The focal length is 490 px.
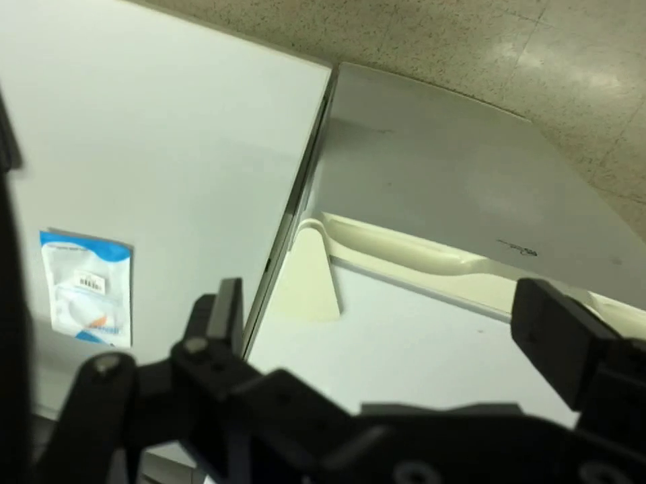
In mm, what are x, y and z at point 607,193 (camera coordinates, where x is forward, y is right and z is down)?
(1341, 736, -125)

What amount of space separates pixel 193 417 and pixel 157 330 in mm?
689

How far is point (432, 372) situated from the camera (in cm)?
56.7

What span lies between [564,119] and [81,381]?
4.464 feet

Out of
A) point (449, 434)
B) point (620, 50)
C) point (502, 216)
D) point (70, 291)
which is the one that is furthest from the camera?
point (620, 50)

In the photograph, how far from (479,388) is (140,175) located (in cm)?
48.7

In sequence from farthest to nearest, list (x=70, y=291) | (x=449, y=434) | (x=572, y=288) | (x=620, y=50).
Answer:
1. (x=620, y=50)
2. (x=70, y=291)
3. (x=572, y=288)
4. (x=449, y=434)

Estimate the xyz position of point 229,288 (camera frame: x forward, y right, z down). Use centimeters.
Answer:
(14.7, -2.8, 1.4)

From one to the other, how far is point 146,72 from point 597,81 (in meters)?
1.08

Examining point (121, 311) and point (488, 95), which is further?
point (488, 95)

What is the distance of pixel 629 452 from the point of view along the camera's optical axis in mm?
80

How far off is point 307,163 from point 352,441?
58.9 cm

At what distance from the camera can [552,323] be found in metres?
0.14

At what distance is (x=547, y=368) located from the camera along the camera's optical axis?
0.481ft

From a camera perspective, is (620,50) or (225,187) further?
(620,50)

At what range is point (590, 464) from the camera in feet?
0.25

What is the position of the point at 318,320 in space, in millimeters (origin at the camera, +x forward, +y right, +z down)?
(541, -5, 86)

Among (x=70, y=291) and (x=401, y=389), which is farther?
(x=70, y=291)

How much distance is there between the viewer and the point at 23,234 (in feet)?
2.27

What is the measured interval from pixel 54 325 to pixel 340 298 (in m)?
0.52

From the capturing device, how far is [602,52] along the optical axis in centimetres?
117.3

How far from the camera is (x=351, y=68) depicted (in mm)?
1166

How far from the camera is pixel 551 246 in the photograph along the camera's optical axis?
59.0cm
